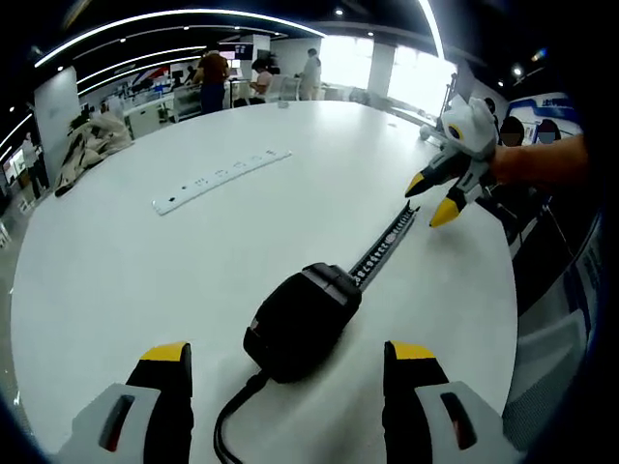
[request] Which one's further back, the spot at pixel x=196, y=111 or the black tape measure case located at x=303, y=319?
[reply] Farther: the spot at pixel x=196, y=111
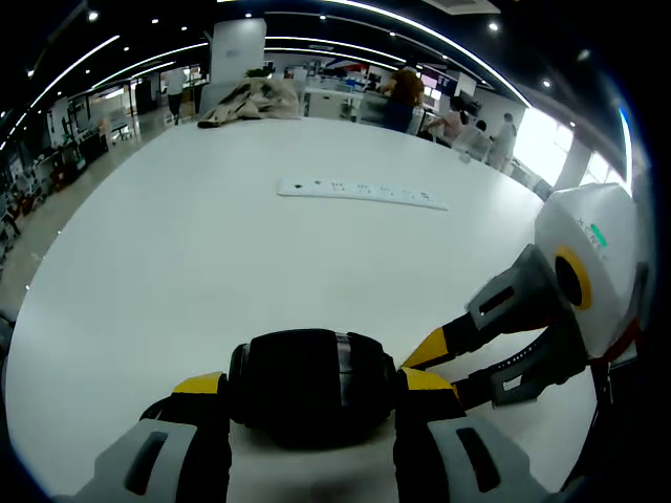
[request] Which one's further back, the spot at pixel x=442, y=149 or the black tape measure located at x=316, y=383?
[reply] Farther: the spot at pixel x=442, y=149
